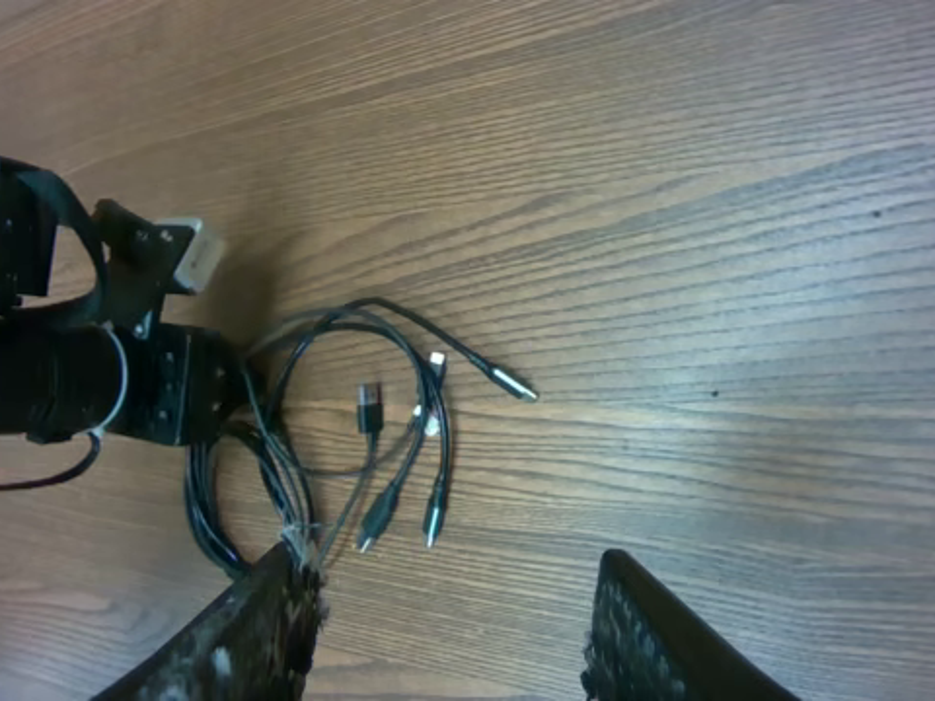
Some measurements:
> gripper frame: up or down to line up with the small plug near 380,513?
Go down.
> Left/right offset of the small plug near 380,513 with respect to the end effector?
That's 54 mm left.
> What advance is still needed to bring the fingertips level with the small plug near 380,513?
Approx. 247 mm.
